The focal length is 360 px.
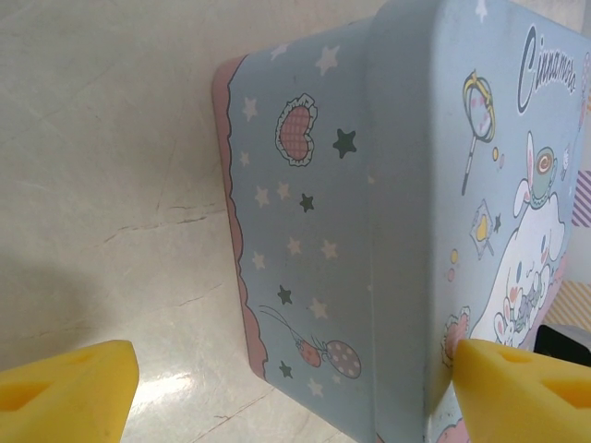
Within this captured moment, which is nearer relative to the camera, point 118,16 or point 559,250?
point 118,16

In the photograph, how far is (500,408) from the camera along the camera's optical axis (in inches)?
2.89

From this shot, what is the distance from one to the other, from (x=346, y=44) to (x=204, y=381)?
11.7 centimetres

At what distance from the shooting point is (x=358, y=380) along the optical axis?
0.094m

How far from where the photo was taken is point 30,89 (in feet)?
0.274

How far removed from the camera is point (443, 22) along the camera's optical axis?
0.062m

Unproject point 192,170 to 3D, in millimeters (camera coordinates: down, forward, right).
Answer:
(-17, 115, -31)

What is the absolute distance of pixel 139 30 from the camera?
0.099m

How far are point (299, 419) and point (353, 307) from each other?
0.111 meters

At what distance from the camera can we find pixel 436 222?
0.070m

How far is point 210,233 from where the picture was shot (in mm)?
123

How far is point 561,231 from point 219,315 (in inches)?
6.37

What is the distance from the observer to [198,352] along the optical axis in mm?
126

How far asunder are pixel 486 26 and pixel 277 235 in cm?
7.0

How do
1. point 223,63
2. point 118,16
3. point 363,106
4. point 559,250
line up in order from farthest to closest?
point 559,250, point 223,63, point 118,16, point 363,106

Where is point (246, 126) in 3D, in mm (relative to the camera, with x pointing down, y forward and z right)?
(-28, 105, -13)

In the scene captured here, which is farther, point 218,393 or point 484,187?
point 218,393

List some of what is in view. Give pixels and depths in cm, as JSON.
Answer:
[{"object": "tin", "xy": [434, 138], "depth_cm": 6.5}]
